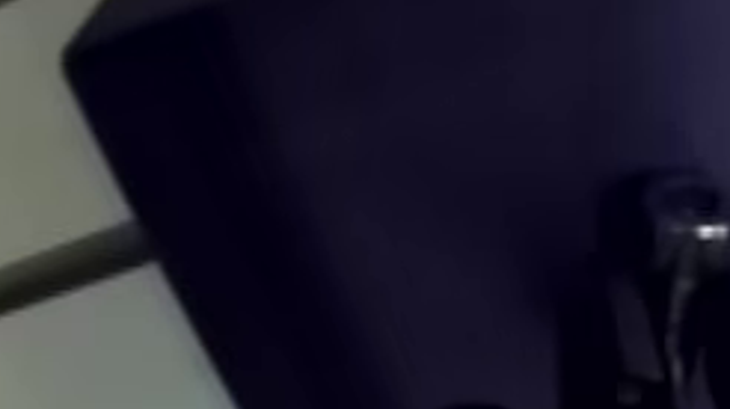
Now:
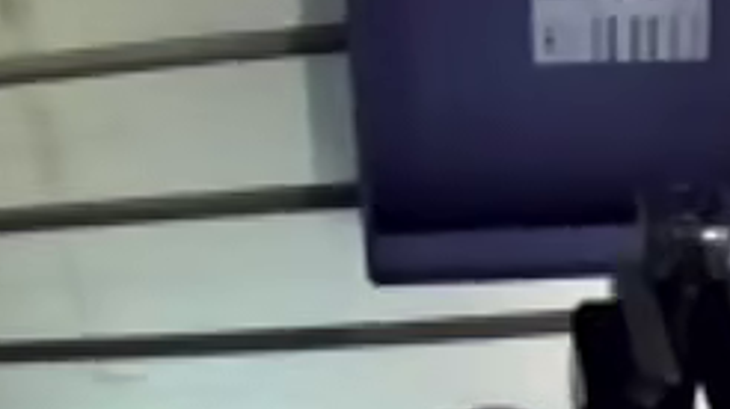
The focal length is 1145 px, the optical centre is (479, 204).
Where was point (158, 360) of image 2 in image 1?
out of view
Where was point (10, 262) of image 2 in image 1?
out of view
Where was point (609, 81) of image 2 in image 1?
out of view
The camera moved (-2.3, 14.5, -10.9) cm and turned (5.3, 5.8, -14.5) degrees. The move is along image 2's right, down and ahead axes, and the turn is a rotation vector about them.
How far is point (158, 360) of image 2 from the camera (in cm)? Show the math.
Match in image 1: out of view, so can't triangulate
Depth ≈ 37.1 cm
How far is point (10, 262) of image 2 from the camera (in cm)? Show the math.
Match in image 1: out of view, so can't triangulate
Depth ≈ 35.4 cm
